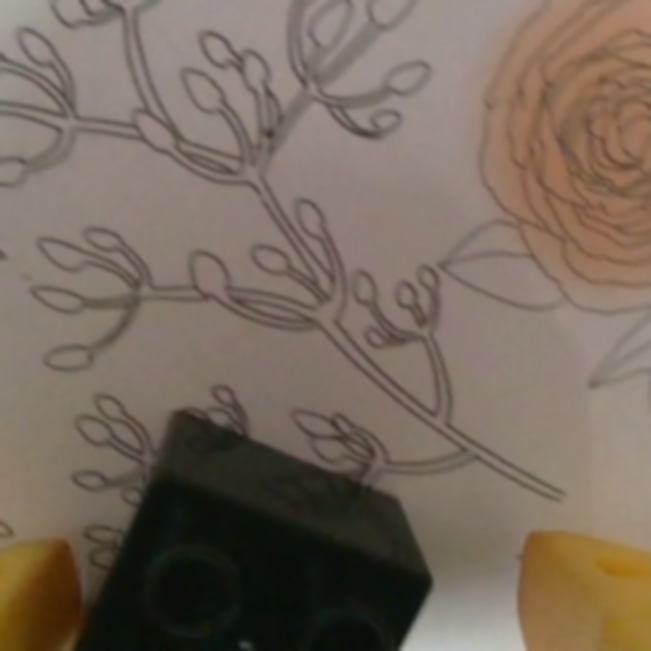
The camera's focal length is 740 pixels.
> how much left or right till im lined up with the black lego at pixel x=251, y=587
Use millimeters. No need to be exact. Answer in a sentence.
It comes to 5 mm to the left.
